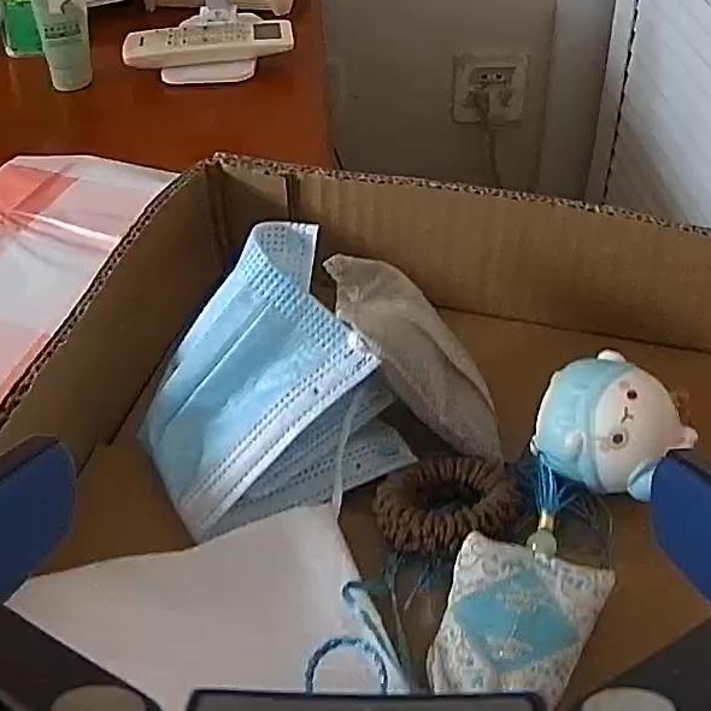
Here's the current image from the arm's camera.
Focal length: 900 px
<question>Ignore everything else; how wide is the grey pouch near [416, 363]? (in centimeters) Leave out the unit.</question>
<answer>2.9</answer>
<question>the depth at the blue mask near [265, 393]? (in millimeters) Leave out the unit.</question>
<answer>288</answer>
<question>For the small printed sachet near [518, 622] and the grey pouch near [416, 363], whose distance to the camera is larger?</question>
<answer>grey pouch</answer>
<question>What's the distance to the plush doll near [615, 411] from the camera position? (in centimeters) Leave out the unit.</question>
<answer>27.9</answer>
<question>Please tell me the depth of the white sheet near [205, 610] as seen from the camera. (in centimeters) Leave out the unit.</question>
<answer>24.7</answer>
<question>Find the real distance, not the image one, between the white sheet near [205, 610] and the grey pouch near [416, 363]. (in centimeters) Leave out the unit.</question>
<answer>10.4</answer>
